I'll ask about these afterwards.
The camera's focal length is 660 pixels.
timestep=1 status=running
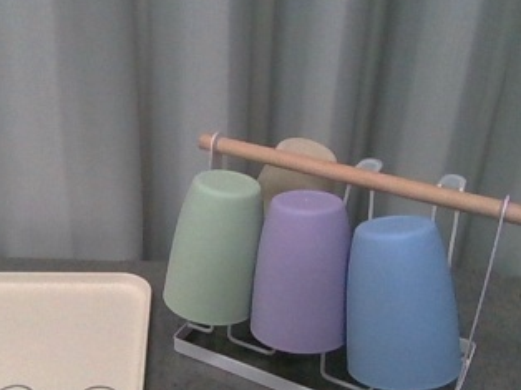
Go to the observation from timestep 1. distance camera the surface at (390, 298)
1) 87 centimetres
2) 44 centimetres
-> 2) 44 centimetres
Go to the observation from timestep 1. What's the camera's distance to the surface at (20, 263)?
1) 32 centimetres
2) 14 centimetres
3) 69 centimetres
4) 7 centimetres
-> 3) 69 centimetres
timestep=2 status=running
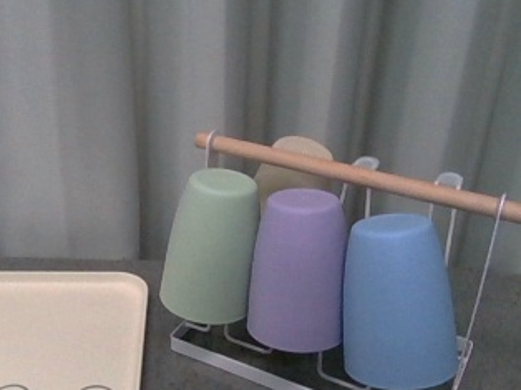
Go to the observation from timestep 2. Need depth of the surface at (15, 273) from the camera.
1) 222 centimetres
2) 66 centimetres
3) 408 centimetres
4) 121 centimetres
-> 2) 66 centimetres
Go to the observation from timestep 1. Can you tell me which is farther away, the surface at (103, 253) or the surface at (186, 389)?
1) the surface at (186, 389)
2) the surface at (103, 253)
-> 2) the surface at (103, 253)
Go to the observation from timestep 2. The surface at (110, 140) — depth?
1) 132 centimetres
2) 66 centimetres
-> 2) 66 centimetres
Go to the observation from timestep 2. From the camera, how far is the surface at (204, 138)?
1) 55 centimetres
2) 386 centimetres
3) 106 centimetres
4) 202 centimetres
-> 1) 55 centimetres
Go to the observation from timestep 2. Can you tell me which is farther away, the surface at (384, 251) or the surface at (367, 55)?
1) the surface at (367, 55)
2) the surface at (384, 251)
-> 1) the surface at (367, 55)
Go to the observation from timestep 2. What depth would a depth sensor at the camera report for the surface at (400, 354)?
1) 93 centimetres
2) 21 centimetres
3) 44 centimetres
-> 3) 44 centimetres
